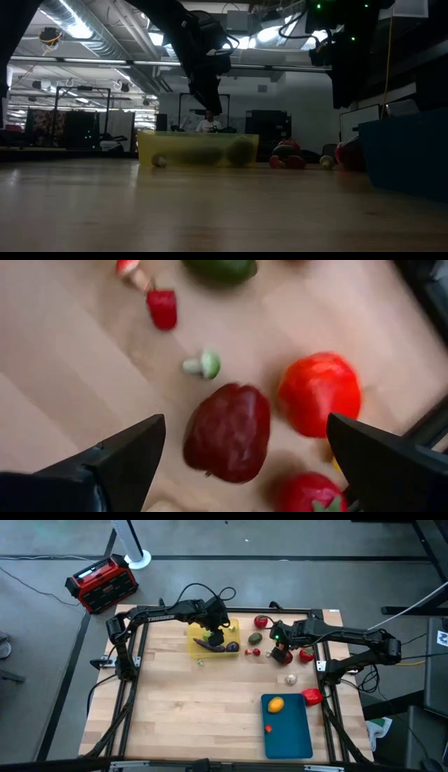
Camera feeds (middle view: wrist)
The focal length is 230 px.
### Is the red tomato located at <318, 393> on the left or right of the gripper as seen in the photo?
right

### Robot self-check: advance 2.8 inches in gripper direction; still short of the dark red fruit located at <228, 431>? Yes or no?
no

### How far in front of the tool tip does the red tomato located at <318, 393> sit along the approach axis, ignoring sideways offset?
around 3.3 inches

